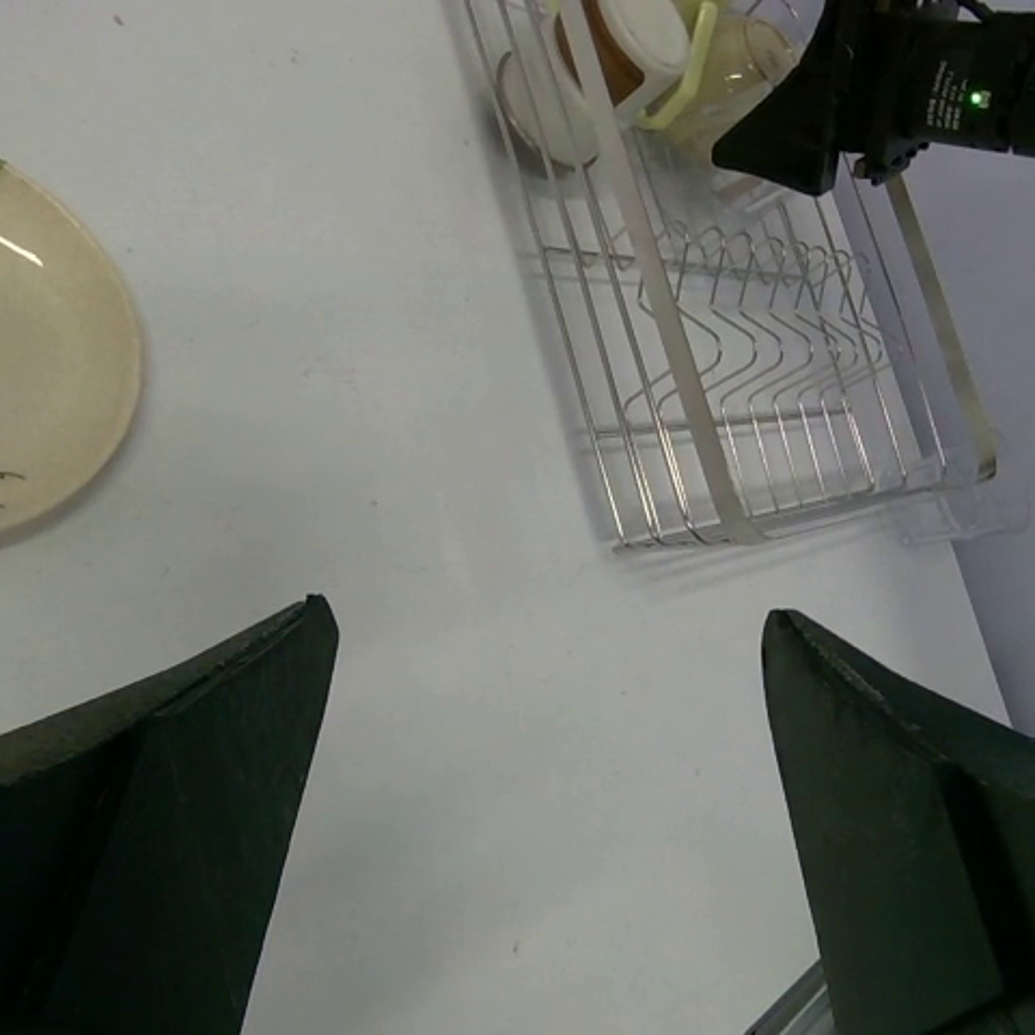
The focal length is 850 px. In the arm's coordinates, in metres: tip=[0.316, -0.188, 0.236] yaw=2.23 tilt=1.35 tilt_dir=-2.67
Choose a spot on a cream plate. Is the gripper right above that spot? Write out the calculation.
Cream plate: at (14, 322)
Spot straight below the gripper: (176, 747)
Offset right in the picture ≈ -0.087 m
Offset up in the picture ≈ 0.143 m
Picture right, in the arm's axes = (cos(yaw), sin(yaw)) = (cos(2.23), sin(2.23)) = (-0.612, 0.790)
Picture up, in the arm's axes = (-sin(yaw), cos(yaw)) = (-0.790, -0.612)
Move = offset right × picture right + offset up × picture up = -0.087 × (-0.612, 0.790) + 0.143 × (-0.790, -0.612) = (-0.060, -0.156) m
Goal = tip + move = (0.316, -0.188) + (-0.060, -0.156) = (0.256, -0.344) m
Distance to move = √((-0.060)² + (-0.156)²) = 0.167 m
Lined up (within 0.02 m)? 0.167 ≥ 0.02, so no
